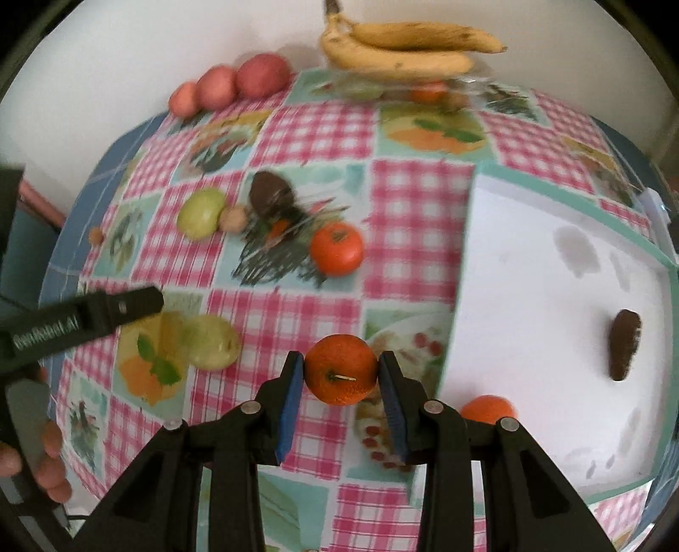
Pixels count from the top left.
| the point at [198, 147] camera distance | 26.9 cm |
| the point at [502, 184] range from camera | 16.5 cm |
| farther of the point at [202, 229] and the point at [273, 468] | The point at [202, 229] |
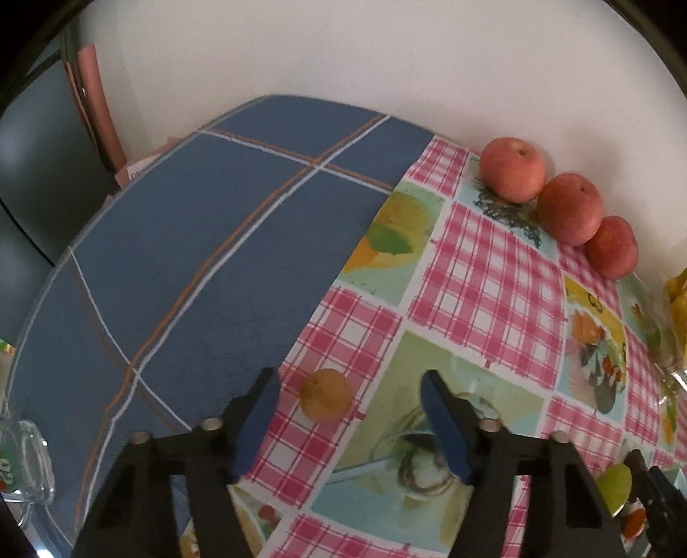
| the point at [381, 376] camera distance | 14.1 cm |
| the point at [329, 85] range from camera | 28.6 cm |
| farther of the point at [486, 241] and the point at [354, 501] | The point at [486, 241] |
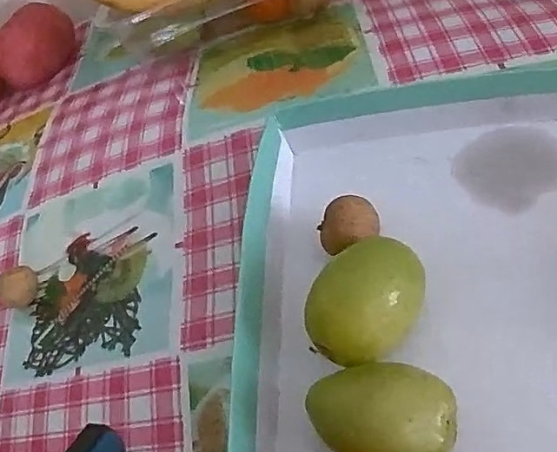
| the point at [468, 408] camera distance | 18.2 cm |
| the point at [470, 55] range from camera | 28.0 cm |
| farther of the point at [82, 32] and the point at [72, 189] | The point at [82, 32] |
